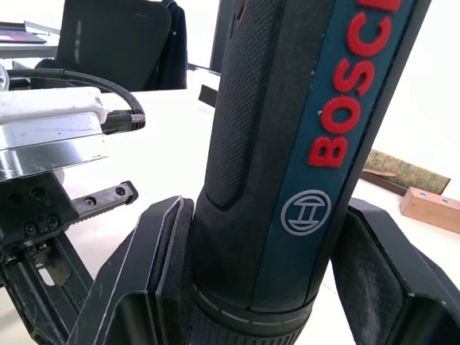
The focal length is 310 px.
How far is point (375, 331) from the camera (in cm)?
6.4
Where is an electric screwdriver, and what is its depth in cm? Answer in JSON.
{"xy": [312, 67], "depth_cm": 5.6}
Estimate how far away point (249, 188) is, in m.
0.065
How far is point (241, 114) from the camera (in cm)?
6.3
